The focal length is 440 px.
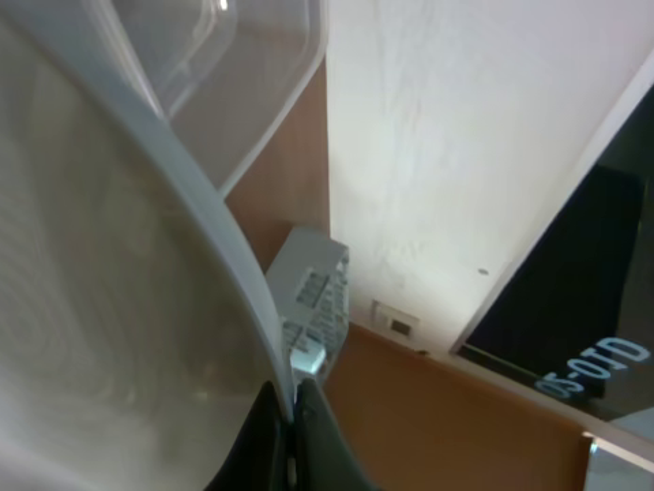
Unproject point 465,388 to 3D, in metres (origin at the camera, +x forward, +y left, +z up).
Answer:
(1.285, -0.391, -0.405)

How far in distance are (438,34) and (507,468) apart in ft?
3.70

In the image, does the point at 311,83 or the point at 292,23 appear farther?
the point at 311,83

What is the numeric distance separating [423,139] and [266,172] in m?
0.26

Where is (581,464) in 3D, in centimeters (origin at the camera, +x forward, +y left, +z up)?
(120.8, -66.9, -57.9)

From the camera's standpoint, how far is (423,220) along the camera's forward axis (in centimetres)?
85.1

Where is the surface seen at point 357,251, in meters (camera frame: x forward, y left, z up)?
(1.052, -0.070, -0.015)

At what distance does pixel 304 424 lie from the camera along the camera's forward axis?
72 mm

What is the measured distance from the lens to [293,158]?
2.151 feet

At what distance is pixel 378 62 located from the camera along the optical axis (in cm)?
60.5

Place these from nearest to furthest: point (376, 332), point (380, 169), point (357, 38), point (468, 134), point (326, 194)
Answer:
point (357, 38)
point (468, 134)
point (380, 169)
point (326, 194)
point (376, 332)

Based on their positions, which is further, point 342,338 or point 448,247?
point 342,338

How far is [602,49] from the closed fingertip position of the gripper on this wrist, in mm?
535

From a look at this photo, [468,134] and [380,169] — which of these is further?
[380,169]

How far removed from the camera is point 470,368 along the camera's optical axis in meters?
1.30

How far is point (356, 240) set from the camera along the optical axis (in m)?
1.02

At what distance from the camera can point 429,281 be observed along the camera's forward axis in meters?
1.01

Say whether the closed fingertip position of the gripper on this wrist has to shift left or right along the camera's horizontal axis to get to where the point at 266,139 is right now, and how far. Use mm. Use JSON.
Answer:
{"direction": "left", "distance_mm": 36}

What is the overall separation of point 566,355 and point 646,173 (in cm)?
57.1

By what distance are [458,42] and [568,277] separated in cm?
48.3

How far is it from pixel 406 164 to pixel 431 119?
0.11m

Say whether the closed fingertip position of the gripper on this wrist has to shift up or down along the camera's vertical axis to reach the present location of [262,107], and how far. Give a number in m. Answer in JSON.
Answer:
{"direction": "up", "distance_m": 0.137}

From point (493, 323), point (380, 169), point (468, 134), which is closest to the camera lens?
point (468, 134)

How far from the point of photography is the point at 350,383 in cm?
126.7

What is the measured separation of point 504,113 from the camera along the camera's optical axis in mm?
588

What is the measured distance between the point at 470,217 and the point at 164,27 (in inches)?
23.61

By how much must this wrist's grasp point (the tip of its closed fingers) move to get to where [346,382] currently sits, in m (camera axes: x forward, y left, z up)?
(1.174, -0.062, -0.357)
